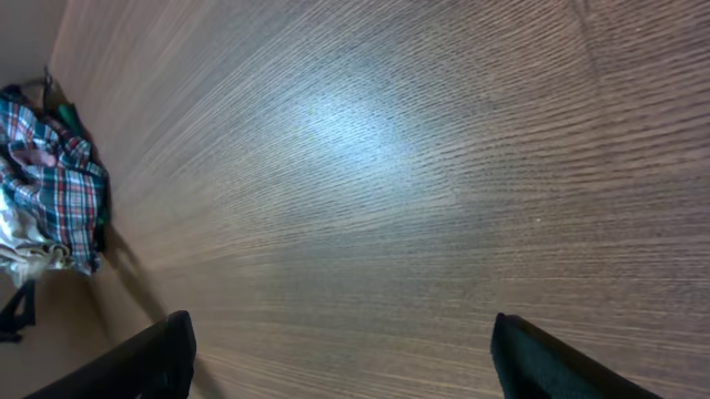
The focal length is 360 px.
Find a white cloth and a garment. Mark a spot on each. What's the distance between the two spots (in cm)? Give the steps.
White cloth: pixel (33, 255), depth ≈ 57.3 cm
Garment: pixel (56, 182), depth ≈ 55.0 cm
Gap in the image plane ≈ 12.9 cm
Depth gap = 57.3 − 55.0 = 2.3 cm
Total distance = √(gap in the image plane² + depth gap²) = √(12.9² + 2.3²) = 13.1 cm
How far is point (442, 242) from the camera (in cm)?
21.7
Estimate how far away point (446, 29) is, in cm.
18.1
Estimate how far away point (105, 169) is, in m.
0.557
